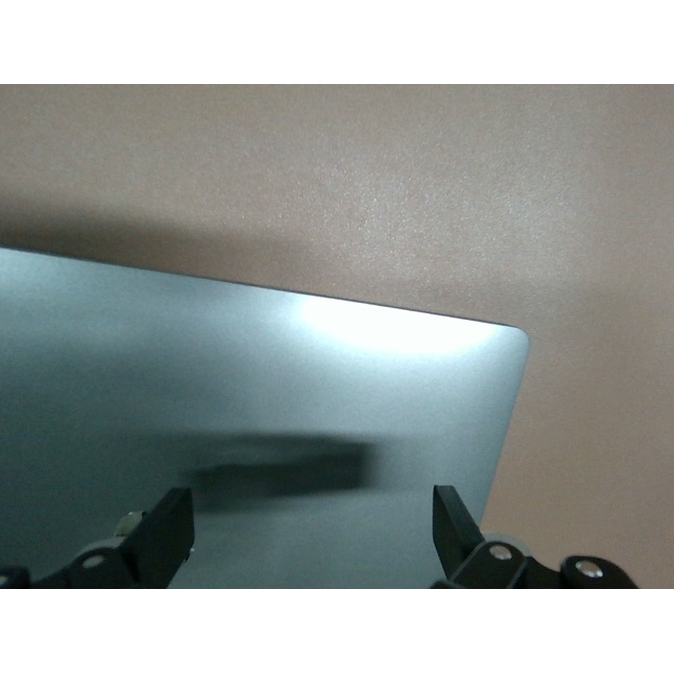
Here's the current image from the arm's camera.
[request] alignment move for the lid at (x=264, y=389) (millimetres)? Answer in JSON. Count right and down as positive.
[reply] {"right_mm": -20, "down_mm": -42}
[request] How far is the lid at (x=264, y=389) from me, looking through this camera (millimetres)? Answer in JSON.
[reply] {"answer_mm": 165}
